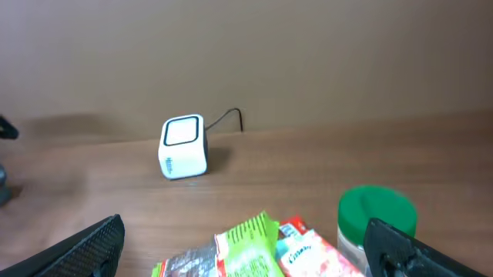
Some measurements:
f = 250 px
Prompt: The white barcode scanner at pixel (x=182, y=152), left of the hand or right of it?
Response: left

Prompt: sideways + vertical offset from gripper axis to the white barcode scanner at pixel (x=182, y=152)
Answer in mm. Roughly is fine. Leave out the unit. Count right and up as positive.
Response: [-119, -150]

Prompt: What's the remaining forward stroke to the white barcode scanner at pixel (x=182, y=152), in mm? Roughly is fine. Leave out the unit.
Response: 345

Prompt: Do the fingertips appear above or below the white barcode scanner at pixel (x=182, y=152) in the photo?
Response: below

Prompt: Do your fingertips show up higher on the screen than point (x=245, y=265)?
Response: yes

